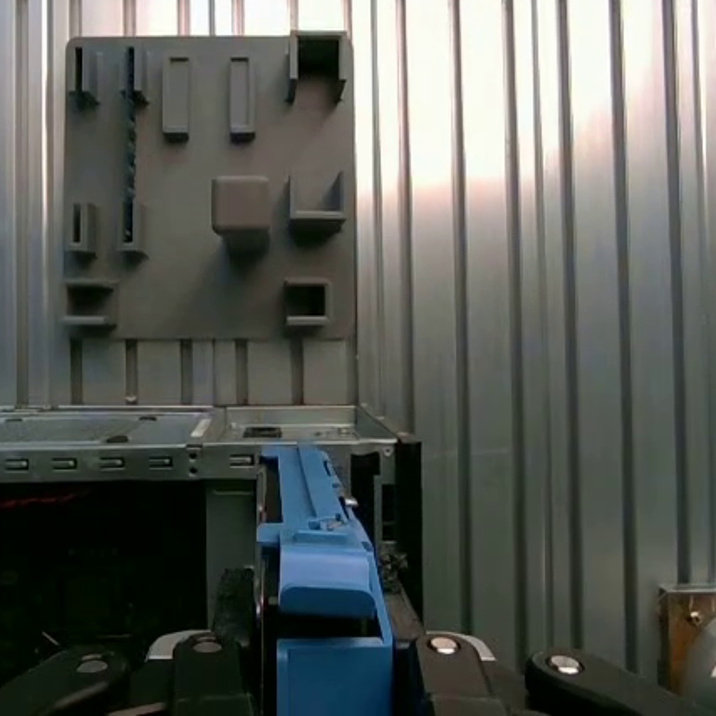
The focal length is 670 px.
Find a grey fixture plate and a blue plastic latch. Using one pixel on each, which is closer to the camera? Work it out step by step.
Grey fixture plate: pixel (193, 275), depth ~ 46.8 cm
Blue plastic latch: pixel (327, 564), depth ~ 12.3 cm
Depths: 12.3 < 46.8
Closer: blue plastic latch
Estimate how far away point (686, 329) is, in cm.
47.7
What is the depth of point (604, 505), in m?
0.473
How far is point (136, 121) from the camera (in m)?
0.469
